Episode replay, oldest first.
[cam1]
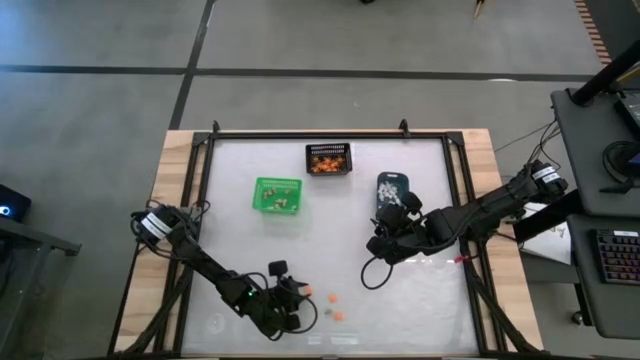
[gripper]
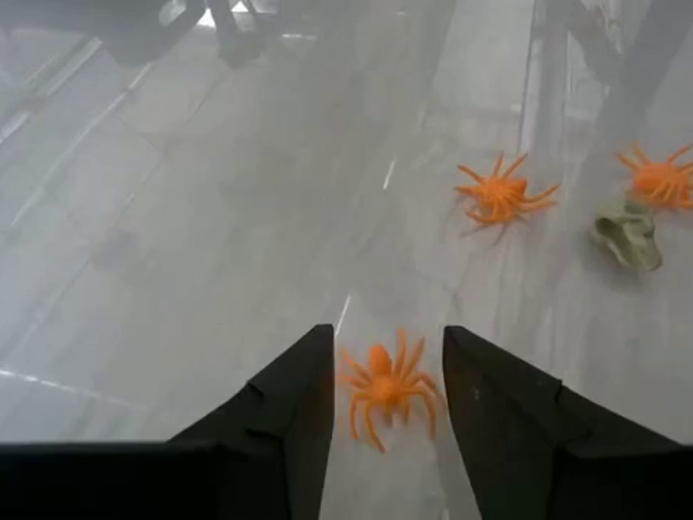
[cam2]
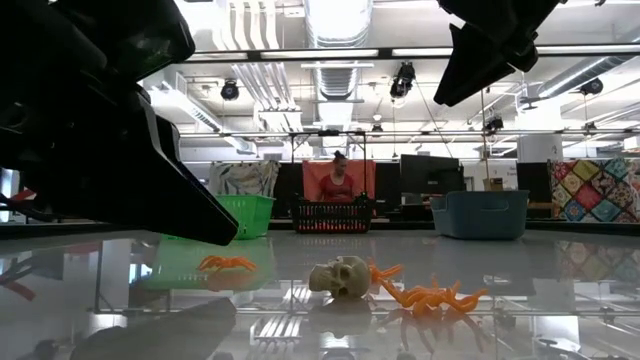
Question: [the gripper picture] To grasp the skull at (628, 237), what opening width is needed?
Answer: 0.7 in

